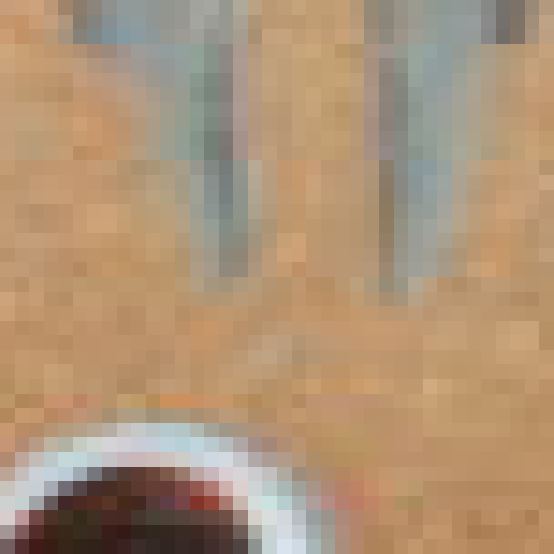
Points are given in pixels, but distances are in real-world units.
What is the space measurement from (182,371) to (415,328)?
51mm

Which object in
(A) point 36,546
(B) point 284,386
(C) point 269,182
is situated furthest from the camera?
(C) point 269,182

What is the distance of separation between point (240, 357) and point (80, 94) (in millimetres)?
94

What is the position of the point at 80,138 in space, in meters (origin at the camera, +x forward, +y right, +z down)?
(0.371, -0.047, -0.034)

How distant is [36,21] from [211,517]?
188 mm

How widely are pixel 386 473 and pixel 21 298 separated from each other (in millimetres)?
90

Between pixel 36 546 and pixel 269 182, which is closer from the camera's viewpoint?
pixel 36 546

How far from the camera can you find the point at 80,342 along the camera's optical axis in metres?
0.329

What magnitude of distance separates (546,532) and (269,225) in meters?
0.098

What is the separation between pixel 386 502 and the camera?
30.0cm

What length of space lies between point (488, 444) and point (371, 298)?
45 millimetres

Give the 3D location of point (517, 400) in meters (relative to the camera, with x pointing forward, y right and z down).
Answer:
(0.316, 0.050, 0.026)

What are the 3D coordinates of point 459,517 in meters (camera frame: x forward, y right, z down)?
(0.298, 0.035, 0.046)

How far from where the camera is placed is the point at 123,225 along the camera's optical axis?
1.153 ft

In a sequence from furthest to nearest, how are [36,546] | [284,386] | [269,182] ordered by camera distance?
[269,182] → [284,386] → [36,546]

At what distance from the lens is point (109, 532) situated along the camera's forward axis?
25.4 centimetres

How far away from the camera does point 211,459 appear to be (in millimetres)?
262

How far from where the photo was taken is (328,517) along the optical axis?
0.298m

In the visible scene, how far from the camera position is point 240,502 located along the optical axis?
25.6 centimetres

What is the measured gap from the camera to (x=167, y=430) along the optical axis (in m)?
0.268

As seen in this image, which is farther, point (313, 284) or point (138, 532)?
point (313, 284)

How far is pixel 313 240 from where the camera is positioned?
0.347m
